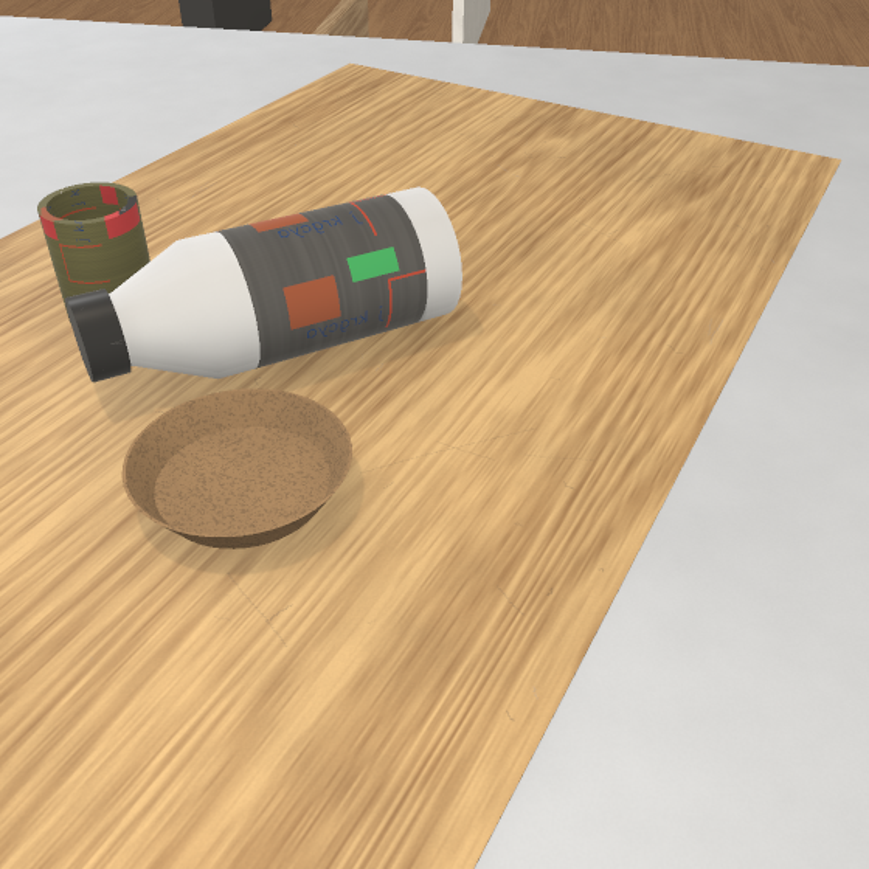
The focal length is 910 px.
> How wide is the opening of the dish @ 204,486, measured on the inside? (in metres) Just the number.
0.068
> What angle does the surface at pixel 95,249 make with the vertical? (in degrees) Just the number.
0
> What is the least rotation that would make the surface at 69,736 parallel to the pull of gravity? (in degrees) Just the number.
90
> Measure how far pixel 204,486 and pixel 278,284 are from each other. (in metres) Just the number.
0.075
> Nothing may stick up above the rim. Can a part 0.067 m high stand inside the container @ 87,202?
No.
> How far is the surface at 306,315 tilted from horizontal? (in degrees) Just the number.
84
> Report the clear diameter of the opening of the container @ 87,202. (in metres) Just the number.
0.030
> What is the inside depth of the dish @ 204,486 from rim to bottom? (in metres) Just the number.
0.011
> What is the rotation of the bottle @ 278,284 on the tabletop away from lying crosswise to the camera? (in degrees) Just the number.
29
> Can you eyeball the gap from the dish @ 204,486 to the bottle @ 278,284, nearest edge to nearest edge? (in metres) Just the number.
0.012
